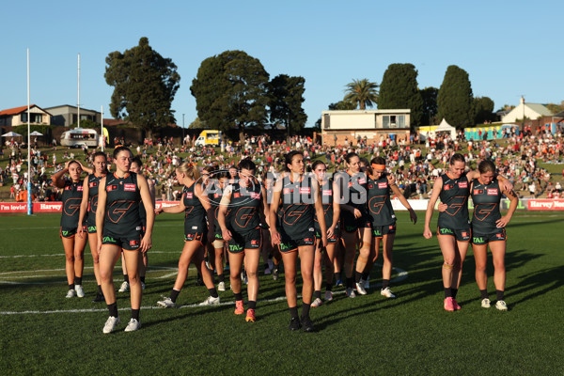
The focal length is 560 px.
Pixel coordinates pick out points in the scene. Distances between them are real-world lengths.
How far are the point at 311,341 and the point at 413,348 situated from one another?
115 centimetres

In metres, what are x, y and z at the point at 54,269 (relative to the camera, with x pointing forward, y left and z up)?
(12.62, 5.11, -1.82)

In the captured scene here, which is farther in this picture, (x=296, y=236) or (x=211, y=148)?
(x=211, y=148)

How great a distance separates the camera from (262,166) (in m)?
45.8

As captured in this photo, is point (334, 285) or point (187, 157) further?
point (187, 157)

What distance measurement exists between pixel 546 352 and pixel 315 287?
354 cm

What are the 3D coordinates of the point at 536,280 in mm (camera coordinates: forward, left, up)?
(10938, -4946, -1801)

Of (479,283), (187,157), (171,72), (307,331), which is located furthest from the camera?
(171,72)

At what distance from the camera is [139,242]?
23.2ft

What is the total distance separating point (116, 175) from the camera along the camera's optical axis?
7.16 meters

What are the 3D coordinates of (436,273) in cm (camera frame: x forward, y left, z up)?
(1199, -330, -181)

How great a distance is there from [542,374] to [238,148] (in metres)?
51.9

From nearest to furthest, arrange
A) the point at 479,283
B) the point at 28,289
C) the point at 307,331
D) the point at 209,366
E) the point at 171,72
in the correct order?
the point at 209,366, the point at 307,331, the point at 479,283, the point at 28,289, the point at 171,72

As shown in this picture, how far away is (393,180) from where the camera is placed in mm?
9984

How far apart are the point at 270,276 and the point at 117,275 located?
3.17 m

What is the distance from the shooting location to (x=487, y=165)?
822 centimetres

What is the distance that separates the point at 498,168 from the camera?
144 feet

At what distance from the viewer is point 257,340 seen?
6.56 meters

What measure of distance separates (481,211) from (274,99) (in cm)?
6782

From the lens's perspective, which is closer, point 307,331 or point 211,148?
point 307,331

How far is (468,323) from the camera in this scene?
7410 mm

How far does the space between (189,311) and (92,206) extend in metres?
2.44

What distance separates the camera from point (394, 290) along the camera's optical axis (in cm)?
997
